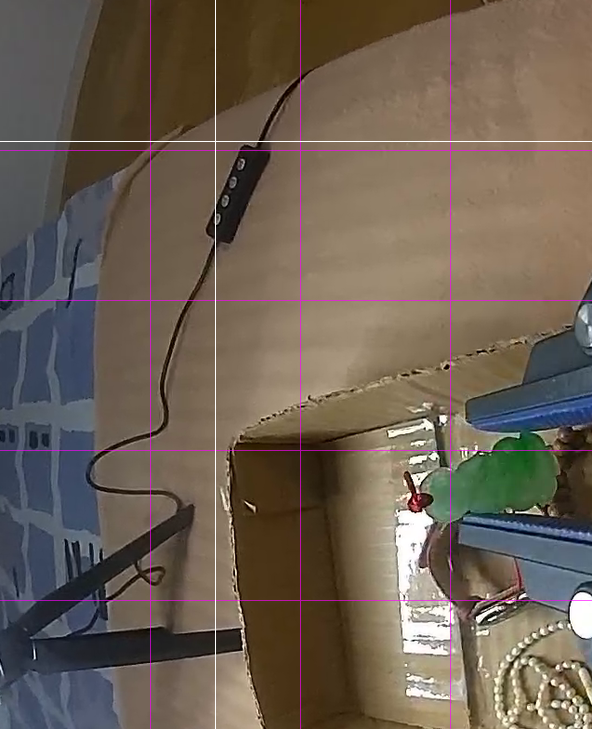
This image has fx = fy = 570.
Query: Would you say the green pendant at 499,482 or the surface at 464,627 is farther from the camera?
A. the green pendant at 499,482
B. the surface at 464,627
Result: B
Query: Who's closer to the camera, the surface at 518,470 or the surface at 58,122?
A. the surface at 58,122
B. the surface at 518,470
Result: B
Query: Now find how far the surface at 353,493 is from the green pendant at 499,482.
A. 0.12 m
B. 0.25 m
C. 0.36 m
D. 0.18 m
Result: D
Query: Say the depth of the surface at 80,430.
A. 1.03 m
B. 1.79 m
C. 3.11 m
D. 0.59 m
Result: D
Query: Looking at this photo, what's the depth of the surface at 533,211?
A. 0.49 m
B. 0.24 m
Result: B
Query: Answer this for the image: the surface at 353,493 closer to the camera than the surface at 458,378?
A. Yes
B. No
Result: B
